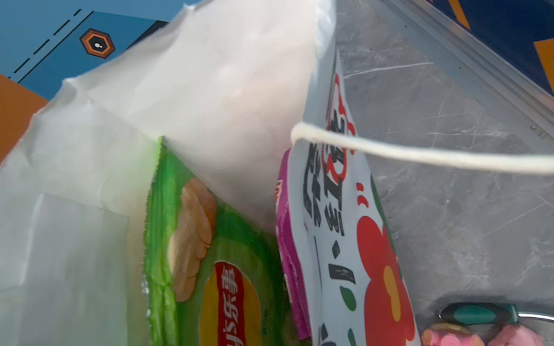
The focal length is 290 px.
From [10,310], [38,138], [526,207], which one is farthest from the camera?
[526,207]

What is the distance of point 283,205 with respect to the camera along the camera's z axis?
90mm

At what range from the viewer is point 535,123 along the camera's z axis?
297 mm

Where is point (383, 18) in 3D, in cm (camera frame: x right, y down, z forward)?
(15.8, -20.9, 42.4)

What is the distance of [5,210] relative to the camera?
0.122 meters

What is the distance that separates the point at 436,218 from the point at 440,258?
40 millimetres

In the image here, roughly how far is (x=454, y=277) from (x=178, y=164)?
10.47 inches

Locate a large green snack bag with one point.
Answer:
(220,305)

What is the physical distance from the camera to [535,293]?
0.732ft

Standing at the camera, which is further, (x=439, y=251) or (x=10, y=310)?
(x=439, y=251)

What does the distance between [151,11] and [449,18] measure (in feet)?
1.591

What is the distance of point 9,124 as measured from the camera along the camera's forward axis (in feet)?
1.917

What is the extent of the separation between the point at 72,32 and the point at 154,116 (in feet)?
1.615

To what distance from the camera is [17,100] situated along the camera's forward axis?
0.564m

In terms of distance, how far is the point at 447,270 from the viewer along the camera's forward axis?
0.264 m

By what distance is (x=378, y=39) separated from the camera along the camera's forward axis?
1.357 ft

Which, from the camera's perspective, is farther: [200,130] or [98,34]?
[98,34]

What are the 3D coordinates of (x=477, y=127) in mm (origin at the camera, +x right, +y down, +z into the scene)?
(225, -47, 302)
